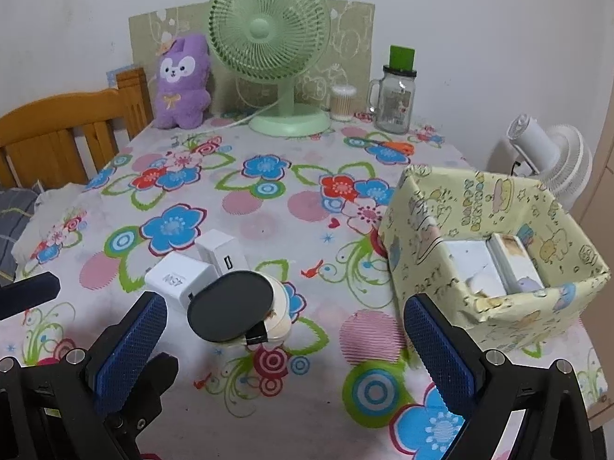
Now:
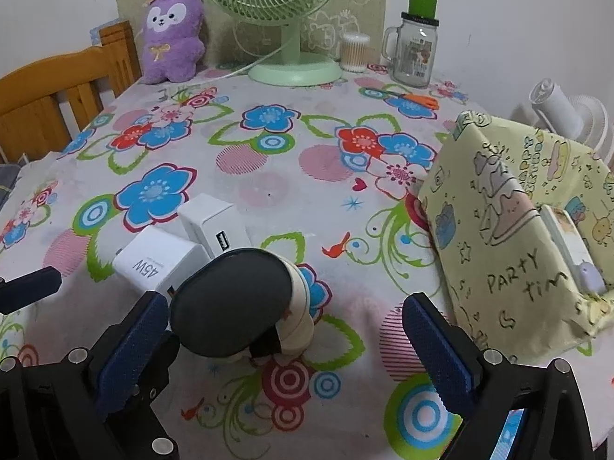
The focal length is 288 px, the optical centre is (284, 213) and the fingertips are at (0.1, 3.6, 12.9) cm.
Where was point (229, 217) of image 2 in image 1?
[233, 246]
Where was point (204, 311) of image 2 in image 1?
[213, 310]
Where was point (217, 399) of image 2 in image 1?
[221, 373]
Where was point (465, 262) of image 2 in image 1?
[405, 279]
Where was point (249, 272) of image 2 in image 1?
[246, 284]
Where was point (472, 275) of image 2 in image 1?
[408, 288]
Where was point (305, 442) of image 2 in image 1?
[282, 405]
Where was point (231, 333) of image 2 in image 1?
[232, 323]
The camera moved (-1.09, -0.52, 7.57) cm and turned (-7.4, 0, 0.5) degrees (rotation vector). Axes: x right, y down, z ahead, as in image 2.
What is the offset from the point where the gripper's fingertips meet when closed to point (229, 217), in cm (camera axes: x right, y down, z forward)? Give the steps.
In image 1: (233, 246)
Lens distortion: small
Without the rotation = (233, 246) rotated by (7.4, 0, -0.5) degrees = (233, 209)
Shift in y = 209 − 217 = -8 px, too small to triangulate
Depth by eye ≈ 17.2 cm
Right of the camera = (x − centre x) × depth ÷ focal length = (229 − 284) × 17.2 ÷ 288 = -3.3 cm
Down from the camera = (y − centre y) × depth ÷ focal length = (217 − 213) × 17.2 ÷ 288 = 0.2 cm
From the fingertips = (right, down, depth) − fingertips = (-3.3, 0.2, 17.2) − (0.1, 3.6, 12.9) = (-3.4, -3.4, 4.3) cm
If I closed now, would that point be between the fingertips? no
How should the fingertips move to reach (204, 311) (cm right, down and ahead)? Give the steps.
In image 1: (213, 310)
Lens distortion: small
Without the rotation = (213, 310) rotated by (7.4, 0, -0.5) degrees = (216, 271)
Shift in y = 271 − 311 = -40 px
Pixels from centre = 271 − 213 = 58 px
Depth = (focal length × move down − pixels from centre × move ahead) ÷ shift = (288 × (-0.52) − 58 × 7.57) ÷ (-40) = (-149.76 − 439.06) ÷ (-40) = -588.82 ÷ (-40) = 14.7 cm
Right of the camera ≈ -4.4 cm
Down from the camera ≈ 5.3 cm
From the fingertips = (right, down, depth) − fingertips = (-4.4, 5.3, 14.7) − (0.1, 3.6, 12.9) = (-4.5, 1.7, 1.8) cm
If I closed now, would that point be between the fingertips? no
